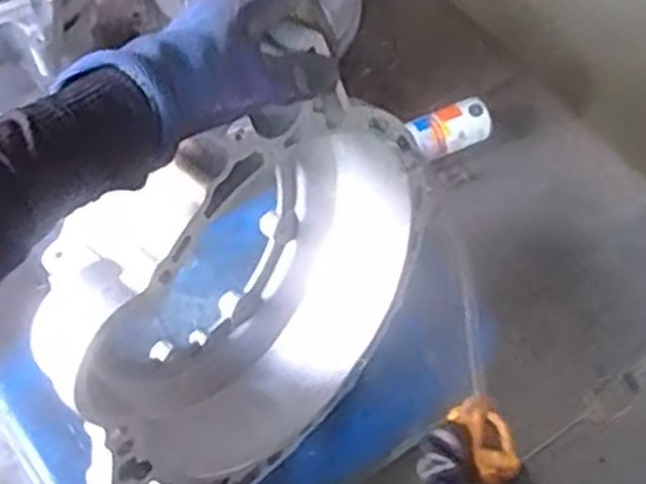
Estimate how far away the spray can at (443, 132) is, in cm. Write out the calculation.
Endpoints: (415, 143), (490, 112)
Actual size ≈ 11.3 cm
Apparent size = √((490 - 415)² + (143 - 112)²) = 81 px
Focal length ≈ 860 px
Distance = focal length × actual size / apparent size = 860 × 11.3 / 81 = 120.0 cm
